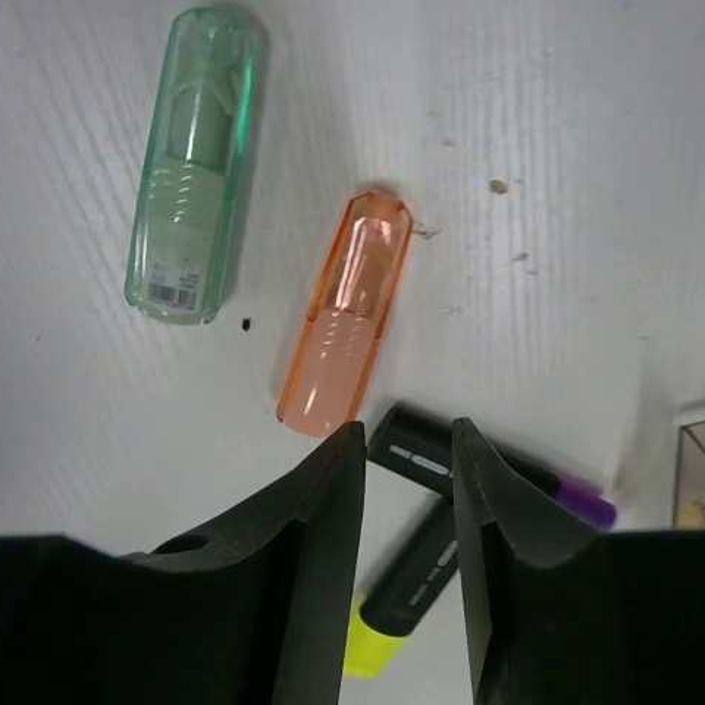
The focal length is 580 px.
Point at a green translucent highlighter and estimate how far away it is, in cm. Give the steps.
Location: (199, 140)
Edges: (146, 157), (243, 174)
Size in the image = √((243 − 146)² + (174 − 157)²) = 98 px
True size ≈ 2.5 cm
Depth = focal length × true size / size in the image = 580 × 2.5 / 98 = 14.8 cm
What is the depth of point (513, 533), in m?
0.076
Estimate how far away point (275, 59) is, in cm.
15.3
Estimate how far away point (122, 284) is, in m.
0.179
